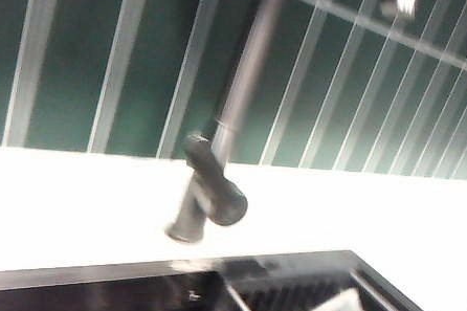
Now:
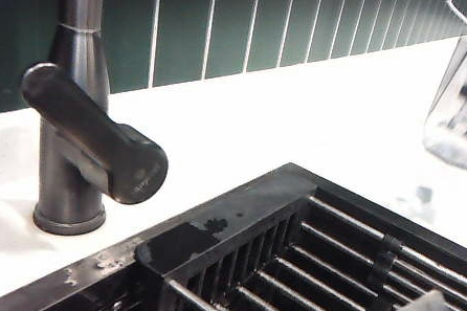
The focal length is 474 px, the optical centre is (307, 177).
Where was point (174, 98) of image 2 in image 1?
[274, 178]
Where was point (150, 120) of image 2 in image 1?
[253, 189]
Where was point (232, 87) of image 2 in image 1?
[322, 178]
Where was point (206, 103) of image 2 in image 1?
[297, 187]
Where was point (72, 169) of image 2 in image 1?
[195, 201]
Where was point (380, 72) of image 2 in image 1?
[462, 201]
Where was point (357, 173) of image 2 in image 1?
[399, 268]
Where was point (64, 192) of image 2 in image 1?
[185, 214]
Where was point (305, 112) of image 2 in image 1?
[377, 215]
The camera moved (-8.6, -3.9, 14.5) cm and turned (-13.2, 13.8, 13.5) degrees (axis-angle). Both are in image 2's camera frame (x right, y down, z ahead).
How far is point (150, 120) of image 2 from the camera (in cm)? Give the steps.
Match in image 1: (253, 189)
Lens distortion: small
Without the rotation = (253, 189) rotated by (13.2, -13.8, -13.5) degrees = (121, 104)
Disparity in x = 121 - 150 = -29 px
Pixels from centre = 121 - 307 = -186 px
Depth = (focal length × move right - pixels from centre × move ahead) / disparity = (474 × (-8.6) - (-186) × 14.5) / (-29) = (-4076.4 - (-2697)) / (-29) = -1379.4 / (-29) = 47.6 cm
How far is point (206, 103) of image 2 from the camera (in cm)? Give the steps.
Match in image 1: (297, 187)
Lens distortion: small
Without the rotation = (297, 187) rotated by (13.2, -13.8, -13.5) degrees = (168, 91)
Disparity in x = 168 - 206 = -38 px
Pixels from centre = 168 - 307 = -139 px
Depth = (focal length × move right - pixels from centre × move ahead) / disparity = (474 × (-8.6) - (-139) × 14.5) / (-38) = (-4076.4 - (-2015.5)) / (-38) = -2060.9 / (-38) = 54.2 cm
